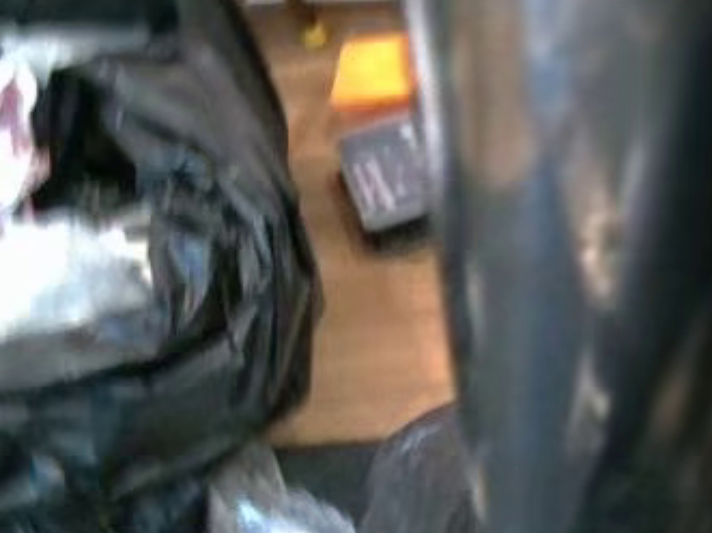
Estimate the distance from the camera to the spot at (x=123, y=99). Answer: It's about 554 millimeters away.
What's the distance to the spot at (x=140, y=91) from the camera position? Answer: The depth is 550 millimeters.
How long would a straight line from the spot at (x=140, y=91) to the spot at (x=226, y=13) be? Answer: approx 138 millimeters
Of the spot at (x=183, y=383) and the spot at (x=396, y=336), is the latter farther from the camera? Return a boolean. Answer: True
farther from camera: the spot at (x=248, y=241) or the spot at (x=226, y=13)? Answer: The farther one is the spot at (x=226, y=13).
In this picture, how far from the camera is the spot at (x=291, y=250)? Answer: I'd say 492 millimeters.
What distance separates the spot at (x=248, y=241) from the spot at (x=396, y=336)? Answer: Approximately 248 millimeters.
